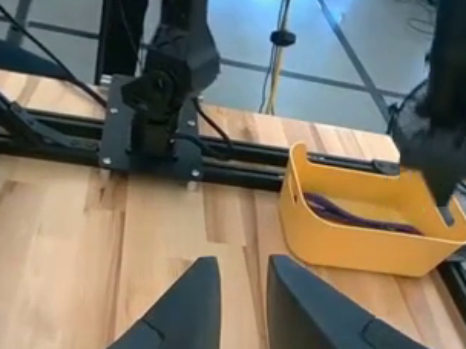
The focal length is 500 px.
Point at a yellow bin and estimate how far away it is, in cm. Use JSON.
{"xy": [379, 196], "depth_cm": 66.3}
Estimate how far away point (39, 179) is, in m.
0.564
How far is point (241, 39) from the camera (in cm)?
297.5
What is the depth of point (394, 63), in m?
3.264
